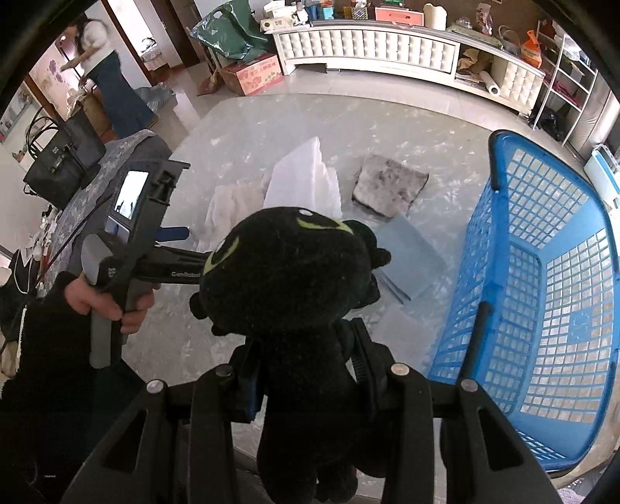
1. Estimate how far from the lens the point at x=418, y=236 is. (Unit: millimetres) No need to be exact.
about 355 millimeters
2. Estimate how far from the lens the point at x=276, y=117 is. (Unit: millimetres) No need to be exact.
about 541 millimeters
3. Estimate how far from the lens the point at x=447, y=104 is. (Unit: millimetres) No need to be exact.
about 1081 millimeters
4. Estimate how far from the lens the point at x=438, y=288 is. (Unit: millimetres) No need to be exact.
about 321 millimeters
